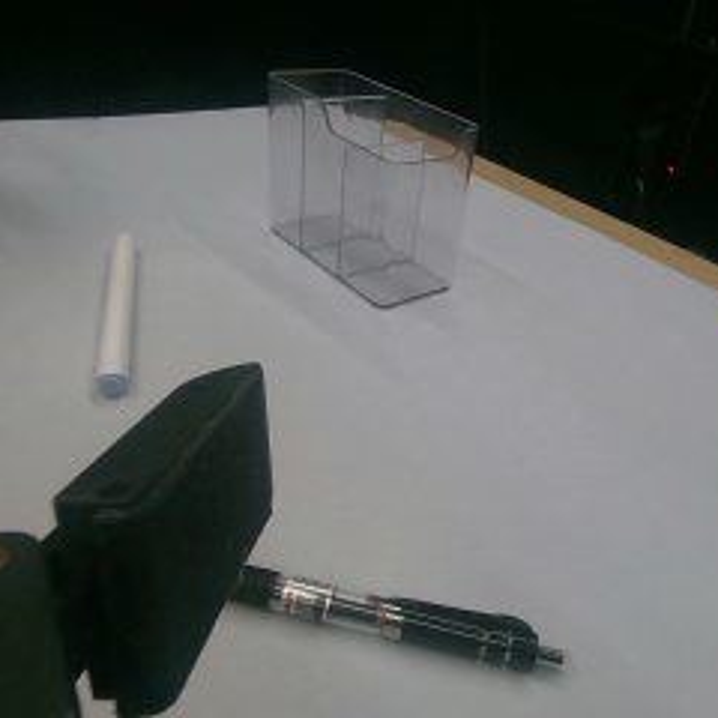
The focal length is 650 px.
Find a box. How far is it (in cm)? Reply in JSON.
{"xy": [372, 154], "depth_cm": 33.4}
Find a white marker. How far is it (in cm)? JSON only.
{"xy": [121, 291], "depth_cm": 32.9}
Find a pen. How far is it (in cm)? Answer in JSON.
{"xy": [495, 638], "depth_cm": 19.9}
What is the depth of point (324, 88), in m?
0.408
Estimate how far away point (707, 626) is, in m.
0.225
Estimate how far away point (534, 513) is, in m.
0.258
